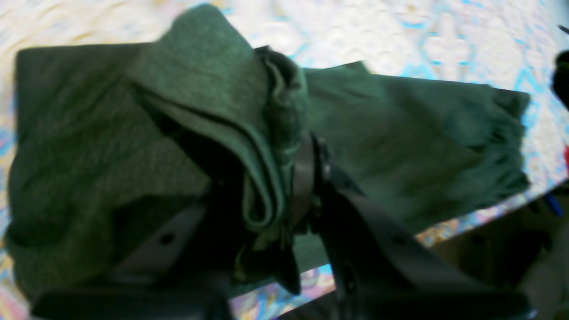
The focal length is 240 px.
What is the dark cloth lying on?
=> a light patterned surface
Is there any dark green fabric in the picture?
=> Yes, there is dark green fabric in the picture.
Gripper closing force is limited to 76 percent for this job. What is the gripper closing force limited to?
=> 76 percent
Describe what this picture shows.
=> A crumpled dark green cloth lies on a white surface with a blue and tan pattern, with dark, blurry objects at the lower and right edges.
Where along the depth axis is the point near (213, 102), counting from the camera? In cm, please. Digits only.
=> 8.9
